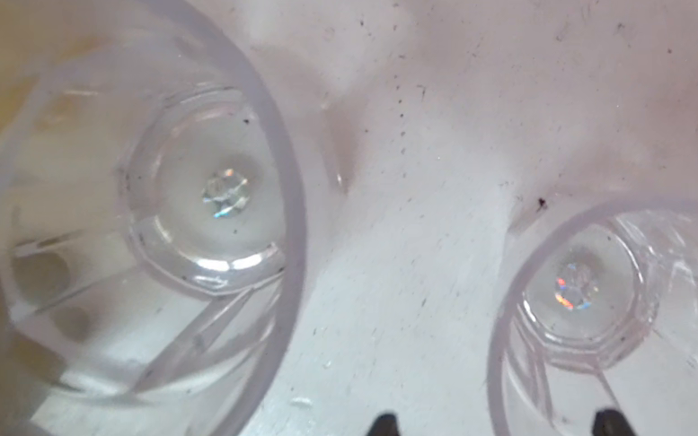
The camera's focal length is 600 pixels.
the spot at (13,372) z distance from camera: 0.141 m
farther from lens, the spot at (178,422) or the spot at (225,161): the spot at (225,161)
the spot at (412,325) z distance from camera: 0.190 m
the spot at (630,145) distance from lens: 0.171 m
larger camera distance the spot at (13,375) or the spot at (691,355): the spot at (691,355)
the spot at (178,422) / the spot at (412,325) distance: 0.082 m
